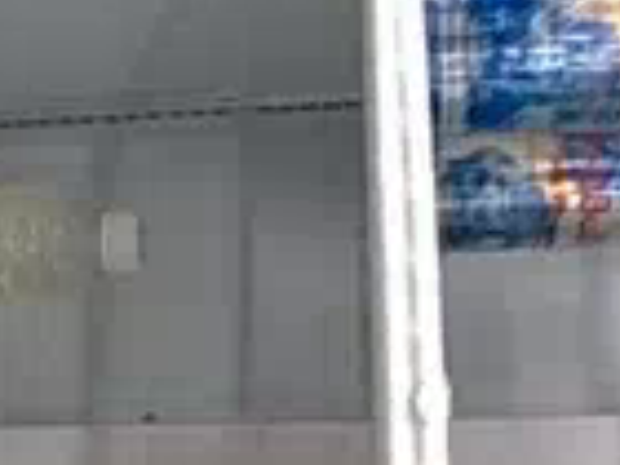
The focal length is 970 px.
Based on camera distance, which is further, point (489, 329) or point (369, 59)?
point (489, 329)

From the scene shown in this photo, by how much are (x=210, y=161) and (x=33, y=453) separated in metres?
0.215

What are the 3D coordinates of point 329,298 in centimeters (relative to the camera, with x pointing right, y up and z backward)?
(1.1, -4.2, -59.9)

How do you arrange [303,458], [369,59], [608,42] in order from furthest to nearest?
[303,458] → [608,42] → [369,59]

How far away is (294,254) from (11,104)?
0.199m

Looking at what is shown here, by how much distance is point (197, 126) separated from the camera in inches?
24.16

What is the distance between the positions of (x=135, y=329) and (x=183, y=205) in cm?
8.6

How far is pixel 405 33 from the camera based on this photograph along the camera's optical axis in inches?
9.71

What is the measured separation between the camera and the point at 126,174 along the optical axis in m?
0.632

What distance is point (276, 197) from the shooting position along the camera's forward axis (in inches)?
24.42

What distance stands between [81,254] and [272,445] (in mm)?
174

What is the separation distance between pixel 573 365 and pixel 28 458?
328mm

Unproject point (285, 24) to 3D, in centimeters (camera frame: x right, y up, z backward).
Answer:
(-1.4, 10.8, -50.8)

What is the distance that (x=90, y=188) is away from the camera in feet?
2.068

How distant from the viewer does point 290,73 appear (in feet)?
1.831

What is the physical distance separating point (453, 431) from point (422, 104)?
0.340 m

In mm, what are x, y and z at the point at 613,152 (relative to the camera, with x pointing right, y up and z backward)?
(127, 33, -411)

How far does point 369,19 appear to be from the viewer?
9.82 inches

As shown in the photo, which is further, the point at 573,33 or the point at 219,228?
the point at 219,228

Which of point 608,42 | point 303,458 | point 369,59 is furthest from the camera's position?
point 303,458

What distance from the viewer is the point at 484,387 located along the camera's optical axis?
1.871ft

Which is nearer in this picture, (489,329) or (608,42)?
(608,42)

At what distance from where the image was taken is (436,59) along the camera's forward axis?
282 mm
